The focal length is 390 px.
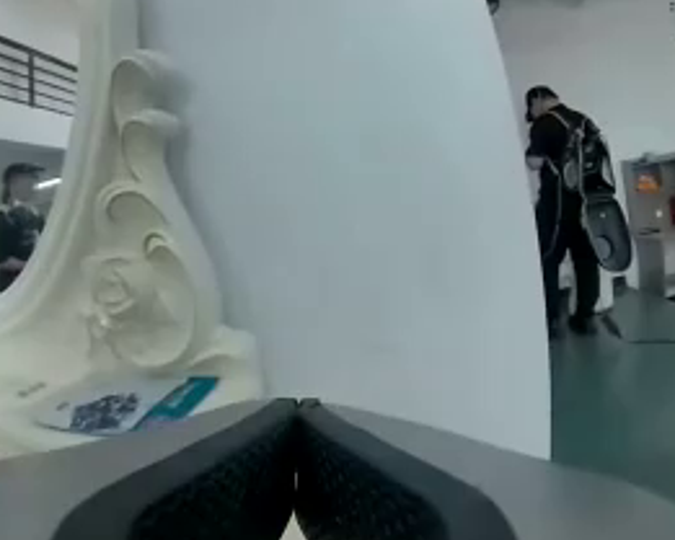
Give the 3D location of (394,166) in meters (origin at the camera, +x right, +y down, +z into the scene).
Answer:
(0.055, -0.097, 0.360)

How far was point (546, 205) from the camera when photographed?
7.845 ft

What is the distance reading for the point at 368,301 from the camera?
38.0cm

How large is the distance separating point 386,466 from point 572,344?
8.771ft

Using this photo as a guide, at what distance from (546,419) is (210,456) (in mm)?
405

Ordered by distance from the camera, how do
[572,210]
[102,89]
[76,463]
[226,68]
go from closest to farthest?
1. [76,463]
2. [102,89]
3. [226,68]
4. [572,210]

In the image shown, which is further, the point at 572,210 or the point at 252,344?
the point at 572,210

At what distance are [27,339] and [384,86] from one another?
0.496m

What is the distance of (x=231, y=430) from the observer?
0.093 m

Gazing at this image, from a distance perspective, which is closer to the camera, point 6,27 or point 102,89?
point 102,89

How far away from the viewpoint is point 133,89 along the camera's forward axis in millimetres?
319

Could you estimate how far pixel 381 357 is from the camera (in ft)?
1.267

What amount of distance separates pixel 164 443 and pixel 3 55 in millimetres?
642

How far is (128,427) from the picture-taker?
0.271 m

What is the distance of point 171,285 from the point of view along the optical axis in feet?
1.134

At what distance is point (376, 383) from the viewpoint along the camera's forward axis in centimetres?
39.0

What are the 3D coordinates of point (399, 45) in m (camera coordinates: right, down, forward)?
(0.065, -0.218, 0.342)

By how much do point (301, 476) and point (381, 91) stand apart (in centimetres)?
33.9

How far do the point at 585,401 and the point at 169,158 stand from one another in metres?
2.042

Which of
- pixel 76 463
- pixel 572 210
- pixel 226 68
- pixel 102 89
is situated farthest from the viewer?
pixel 572 210

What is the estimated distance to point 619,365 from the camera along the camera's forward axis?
1.929 meters

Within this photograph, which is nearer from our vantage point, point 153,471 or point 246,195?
point 153,471

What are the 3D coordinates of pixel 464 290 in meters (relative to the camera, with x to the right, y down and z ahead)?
(0.121, 0.021, 0.370)
